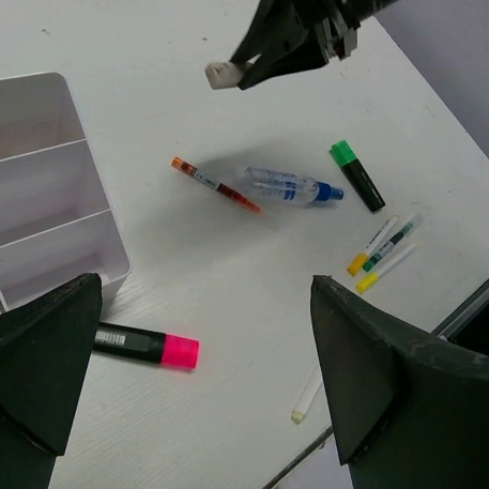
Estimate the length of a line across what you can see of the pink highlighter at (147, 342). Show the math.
Physical span ≈ 2.6 cm
Endpoints: (143, 361), (150, 331)
Span in the image = sqrt((150 - 143)^2 + (361 - 331)^2) = 31 px
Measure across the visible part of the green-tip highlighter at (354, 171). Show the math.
Physical span ≈ 10.4 cm
Endpoints: (335, 143), (379, 208)
Span in the image = sqrt((379 - 335)^2 + (208 - 143)^2) = 78 px
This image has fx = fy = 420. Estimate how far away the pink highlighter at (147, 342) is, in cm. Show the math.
Depth = focal length * physical span / span in the image = 420 * 2.6 / 31 = 35.2 cm
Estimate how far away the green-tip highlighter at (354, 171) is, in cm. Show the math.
Depth = focal length * physical span / span in the image = 420 * 10.4 / 78 = 56.0 cm
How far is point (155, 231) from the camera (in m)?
0.429
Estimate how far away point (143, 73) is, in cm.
51.0
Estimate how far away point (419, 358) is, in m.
0.074
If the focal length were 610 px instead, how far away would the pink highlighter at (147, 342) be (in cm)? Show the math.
Depth = focal length * physical span / span in the image = 610 * 2.6 / 31 = 51.2 cm
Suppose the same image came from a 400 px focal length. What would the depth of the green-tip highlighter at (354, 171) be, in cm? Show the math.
Depth = focal length * physical span / span in the image = 400 * 10.4 / 78 = 53.3 cm
